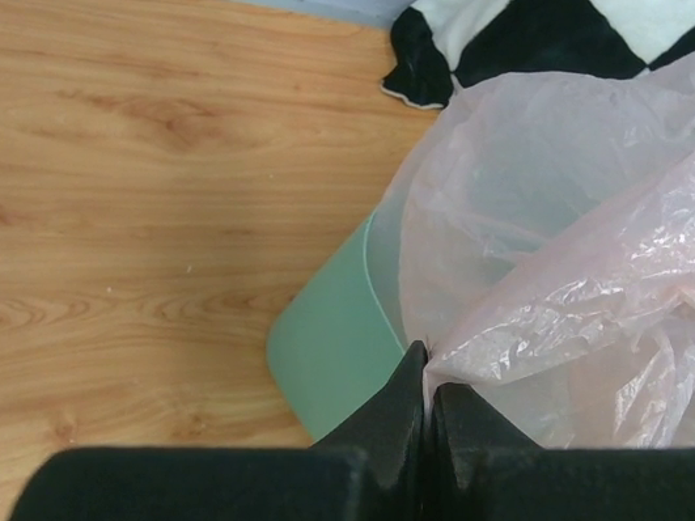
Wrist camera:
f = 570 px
(1) I'd like the distance from the camera to point (x=143, y=351). (Unit: millimeters)
Solution: 484 mm
(2) Report the depth value at point (x=187, y=342). (Unit: millimeters)
Solution: 499 mm
(3) Depth-wise, which is further back, point (x=83, y=508) or point (x=20, y=240)?
Solution: point (x=20, y=240)
(4) Tell me the distance from the camera to point (x=271, y=326). (Unit: millimeters)
Solution: 529 mm
(5) I want to know how far point (x=187, y=342) is from point (x=143, y=351). (Unit: millimeters)
Solution: 35 mm
(6) Give me the range from the camera to point (x=170, y=286). (Unit: millimeters)
Solution: 508 mm
(7) Depth of point (x=166, y=386) from the viewer? (Unit: millimeters)
Solution: 481 mm
